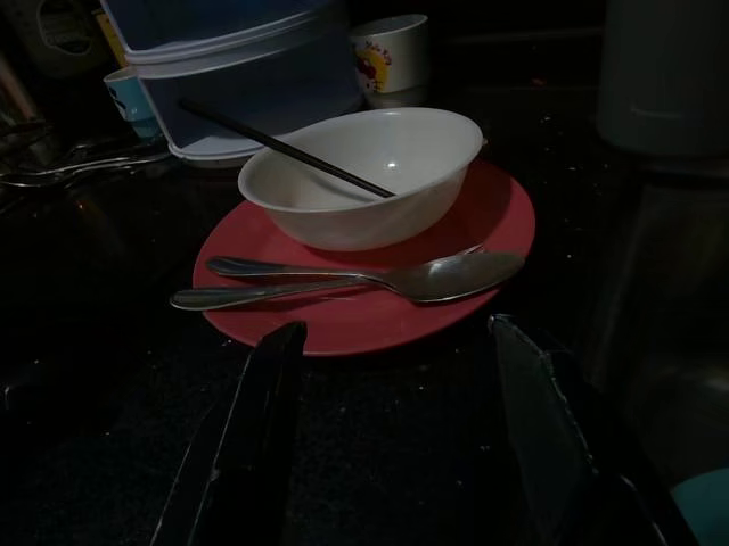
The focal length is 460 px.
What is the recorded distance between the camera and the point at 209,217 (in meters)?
0.378

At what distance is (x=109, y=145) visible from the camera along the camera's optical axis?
587 millimetres

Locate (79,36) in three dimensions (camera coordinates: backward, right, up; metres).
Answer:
(-0.589, -0.369, 0.293)

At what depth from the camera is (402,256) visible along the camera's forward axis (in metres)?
0.271

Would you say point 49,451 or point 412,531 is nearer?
point 412,531

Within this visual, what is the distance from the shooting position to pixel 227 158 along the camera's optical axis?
45.7cm

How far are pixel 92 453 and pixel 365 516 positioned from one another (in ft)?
0.429

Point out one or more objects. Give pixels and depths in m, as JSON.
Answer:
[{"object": "plate", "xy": [376, 323], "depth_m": 0.229}]

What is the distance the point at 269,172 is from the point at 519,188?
16.6 centimetres

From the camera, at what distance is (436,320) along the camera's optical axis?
214 mm

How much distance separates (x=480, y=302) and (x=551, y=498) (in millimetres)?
143

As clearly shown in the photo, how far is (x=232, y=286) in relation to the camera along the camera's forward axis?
0.275 metres

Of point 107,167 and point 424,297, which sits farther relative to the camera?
point 107,167

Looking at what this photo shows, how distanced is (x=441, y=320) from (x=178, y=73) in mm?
353

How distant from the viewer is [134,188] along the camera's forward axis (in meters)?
0.468

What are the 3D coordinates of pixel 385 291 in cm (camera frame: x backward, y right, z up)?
(-25.0, 1.2, -1.6)

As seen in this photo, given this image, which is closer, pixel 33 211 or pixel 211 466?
pixel 211 466

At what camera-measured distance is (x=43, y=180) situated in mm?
517
